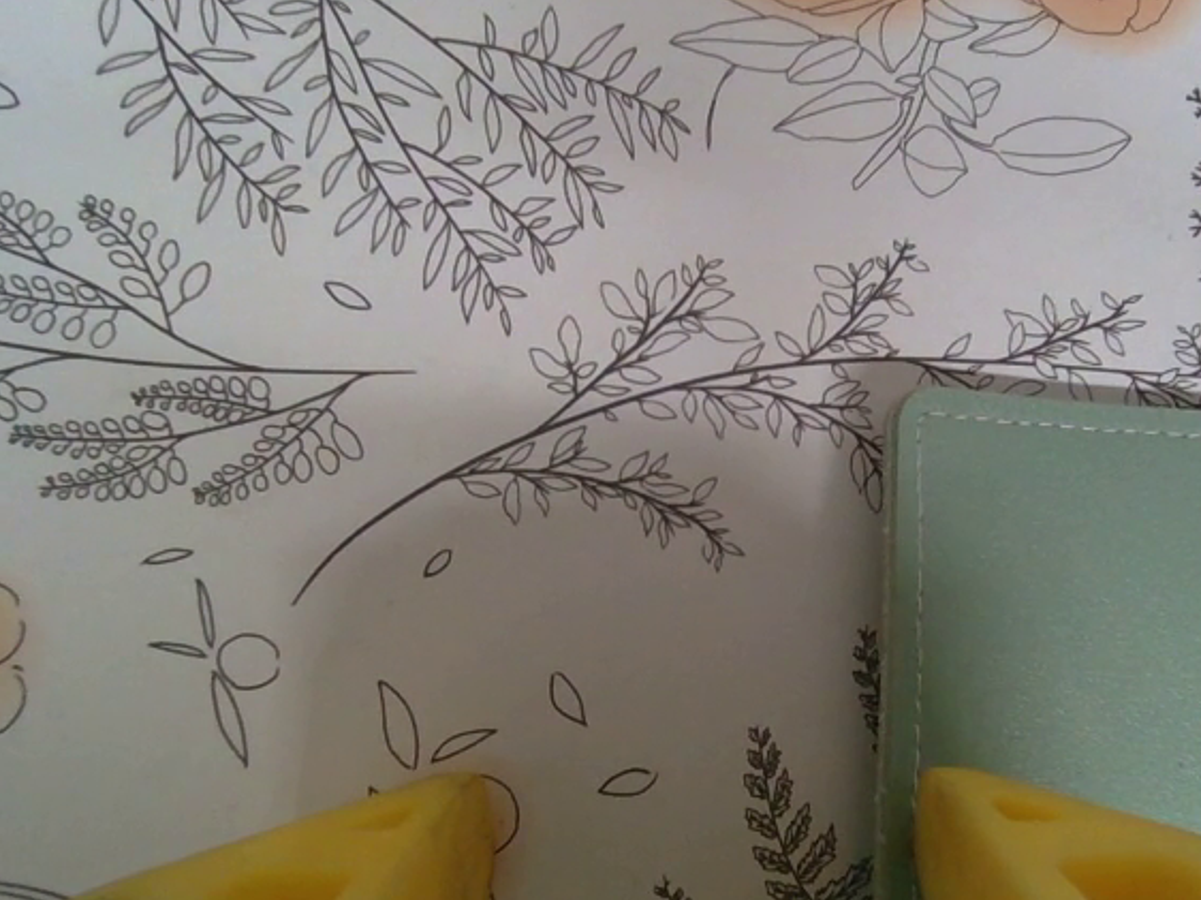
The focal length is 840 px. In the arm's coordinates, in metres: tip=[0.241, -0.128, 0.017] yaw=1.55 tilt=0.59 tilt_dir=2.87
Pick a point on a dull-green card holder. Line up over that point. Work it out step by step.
Dull-green card holder: at (1105, 603)
Going straight down, the gripper lands at: (696, 795)
Error right in the image ≈ 0.051 m
Error up in the image ≈ 0.022 m
Image right, in the arm's axes = (cos(yaw), sin(yaw)) = (cos(1.55), sin(1.55)) = (0.021, 1.000)
Image up, in the arm's axes = (-sin(yaw), cos(yaw)) = (-1.000, 0.021)
Move = error right · image right + error up · image up = 0.051 · (0.021, 1.000) + 0.022 · (-1.000, 0.021) = (-0.021, 0.051) m
Target = tip + move = (0.241, -0.128) + (-0.021, 0.051) = (0.220, -0.077) m
Distance to move = √((-0.021)² + 0.051²) = 0.055 m
Lined up before the move (within 0.02 m)? 0.055 ≥ 0.02, so no
